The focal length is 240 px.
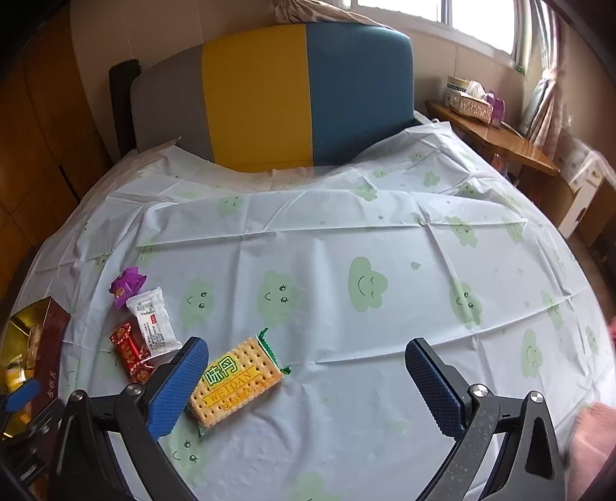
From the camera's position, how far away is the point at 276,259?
0.919 ft

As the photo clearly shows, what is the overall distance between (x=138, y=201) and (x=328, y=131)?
63.1cm

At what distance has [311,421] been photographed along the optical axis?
0.565ft

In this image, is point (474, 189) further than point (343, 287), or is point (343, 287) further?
point (474, 189)

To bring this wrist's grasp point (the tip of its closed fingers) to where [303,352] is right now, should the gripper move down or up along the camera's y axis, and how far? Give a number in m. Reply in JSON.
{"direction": "down", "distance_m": 0.040}

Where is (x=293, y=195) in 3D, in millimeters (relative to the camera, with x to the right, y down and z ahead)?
(-19, -114, 355)

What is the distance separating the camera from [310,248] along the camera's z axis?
0.29 m

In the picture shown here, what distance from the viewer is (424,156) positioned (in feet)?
1.82

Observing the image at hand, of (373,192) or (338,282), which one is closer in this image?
(338,282)

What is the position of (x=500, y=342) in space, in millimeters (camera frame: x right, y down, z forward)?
(222, 83, 193)

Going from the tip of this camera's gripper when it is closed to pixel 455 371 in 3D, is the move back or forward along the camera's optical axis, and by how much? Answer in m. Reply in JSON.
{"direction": "back", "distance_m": 0.055}

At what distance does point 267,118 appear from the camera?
689 mm

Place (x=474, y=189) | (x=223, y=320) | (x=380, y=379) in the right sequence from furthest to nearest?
(x=474, y=189) → (x=223, y=320) → (x=380, y=379)

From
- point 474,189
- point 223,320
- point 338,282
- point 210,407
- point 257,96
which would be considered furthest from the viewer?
point 257,96

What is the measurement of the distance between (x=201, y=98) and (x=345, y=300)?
0.86 m

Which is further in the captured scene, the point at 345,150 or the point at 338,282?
the point at 345,150

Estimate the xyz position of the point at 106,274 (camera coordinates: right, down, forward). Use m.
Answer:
(-0.313, 0.007, 0.273)

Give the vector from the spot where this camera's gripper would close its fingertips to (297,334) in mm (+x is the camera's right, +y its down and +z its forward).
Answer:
(-9, 26, 95)

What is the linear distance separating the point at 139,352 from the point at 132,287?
8.2cm

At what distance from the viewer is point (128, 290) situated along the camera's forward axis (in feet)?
0.74

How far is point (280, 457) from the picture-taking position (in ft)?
0.50

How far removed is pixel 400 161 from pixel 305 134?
340 millimetres

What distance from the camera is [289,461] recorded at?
149 mm

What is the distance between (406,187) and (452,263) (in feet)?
1.05

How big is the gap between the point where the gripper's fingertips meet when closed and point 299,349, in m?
0.09

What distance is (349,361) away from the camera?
0.672 feet
